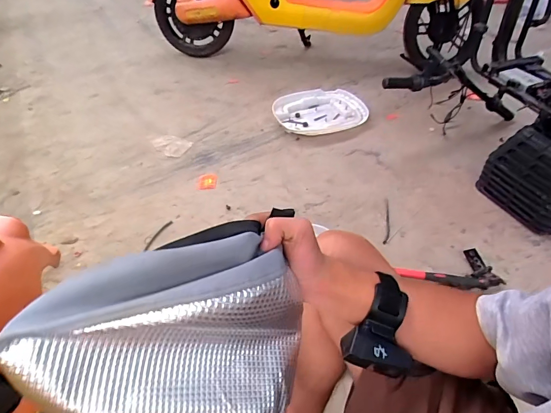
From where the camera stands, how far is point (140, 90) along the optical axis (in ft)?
5.331

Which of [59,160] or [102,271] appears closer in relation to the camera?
[102,271]

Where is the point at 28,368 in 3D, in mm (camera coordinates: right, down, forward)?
(-212, 140, 320)

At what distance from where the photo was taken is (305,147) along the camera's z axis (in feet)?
4.408

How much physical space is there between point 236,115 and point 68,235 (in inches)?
30.29

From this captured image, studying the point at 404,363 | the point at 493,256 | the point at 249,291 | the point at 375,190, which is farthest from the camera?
the point at 375,190

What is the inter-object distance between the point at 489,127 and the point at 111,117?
1473 mm

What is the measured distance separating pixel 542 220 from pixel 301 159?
2.386ft

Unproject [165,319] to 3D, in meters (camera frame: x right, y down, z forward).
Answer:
(-0.089, 0.091, 0.300)

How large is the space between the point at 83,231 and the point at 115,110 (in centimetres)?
68.1

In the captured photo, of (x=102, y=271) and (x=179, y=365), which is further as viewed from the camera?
(x=179, y=365)

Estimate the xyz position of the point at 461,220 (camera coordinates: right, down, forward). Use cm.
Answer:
(54.3, 4.2, 109.1)

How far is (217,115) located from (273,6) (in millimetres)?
578

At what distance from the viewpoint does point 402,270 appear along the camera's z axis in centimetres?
90.6

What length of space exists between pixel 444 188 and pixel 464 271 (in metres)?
0.326

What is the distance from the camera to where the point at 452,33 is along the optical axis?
1.691m

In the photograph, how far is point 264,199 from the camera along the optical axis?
1136 mm

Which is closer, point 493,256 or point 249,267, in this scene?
point 249,267

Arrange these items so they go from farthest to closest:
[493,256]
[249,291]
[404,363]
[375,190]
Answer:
[375,190] → [493,256] → [404,363] → [249,291]

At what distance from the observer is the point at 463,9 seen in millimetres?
1631

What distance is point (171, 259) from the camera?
0.334 m

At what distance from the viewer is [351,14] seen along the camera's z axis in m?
1.573

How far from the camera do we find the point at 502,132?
139.0 cm
